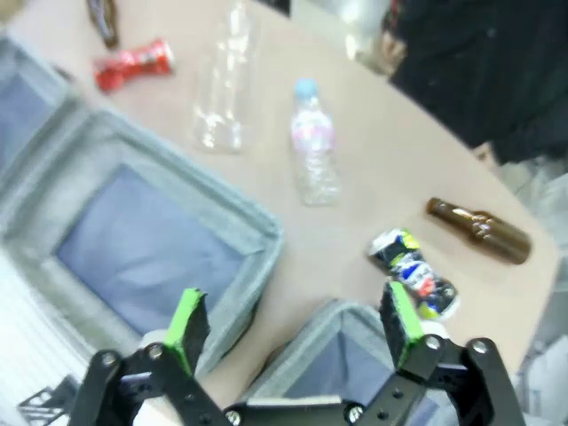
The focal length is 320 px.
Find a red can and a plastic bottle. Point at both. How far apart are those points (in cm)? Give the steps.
Red can: pixel (153, 58), depth ≈ 40.4 cm
Plastic bottle: pixel (312, 126), depth ≈ 39.6 cm
Gap across the image ≈ 25.5 cm
Depth gap = 40.4 − 39.6 = 0.8 cm
Distance = √(gap across the image² + depth gap²) = √(25.5² + 0.8²) = 25.5 cm
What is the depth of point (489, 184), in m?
0.468
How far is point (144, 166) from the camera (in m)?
0.403
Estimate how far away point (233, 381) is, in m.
0.364
